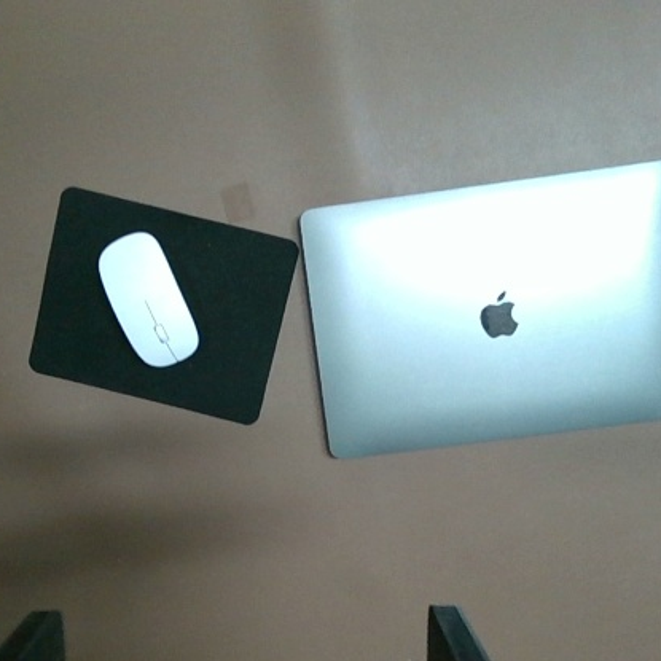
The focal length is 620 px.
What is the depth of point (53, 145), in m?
0.51
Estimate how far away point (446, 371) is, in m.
0.52
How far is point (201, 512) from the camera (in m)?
0.55
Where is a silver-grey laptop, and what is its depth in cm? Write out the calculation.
Location: (500, 309)
Edge pixels: (485, 187), (517, 435)
Apparent span = √((517 - 485)² + (435 - 187)²) = 250 px
Physical span ≈ 20.6 cm
Distance from the camera = focal length × physical span / apparent span = 620 × 20.6 / 250 = 51.1 cm
